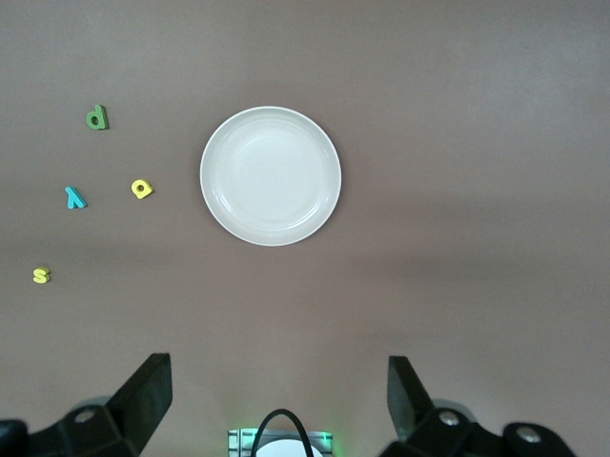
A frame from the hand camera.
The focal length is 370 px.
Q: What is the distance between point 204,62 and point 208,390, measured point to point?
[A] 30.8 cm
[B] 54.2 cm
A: [B] 54.2 cm
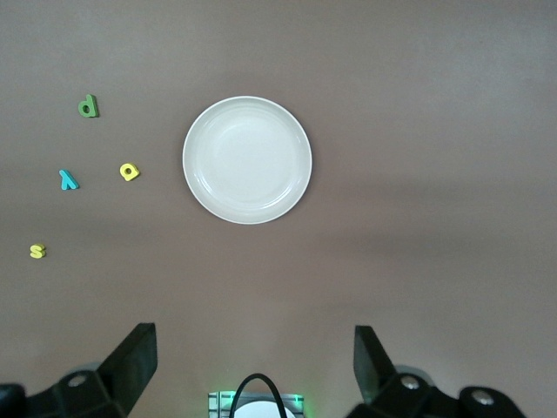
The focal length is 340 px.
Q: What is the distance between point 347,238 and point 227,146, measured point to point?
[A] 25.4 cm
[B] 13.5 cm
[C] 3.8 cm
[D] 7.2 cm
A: [A] 25.4 cm
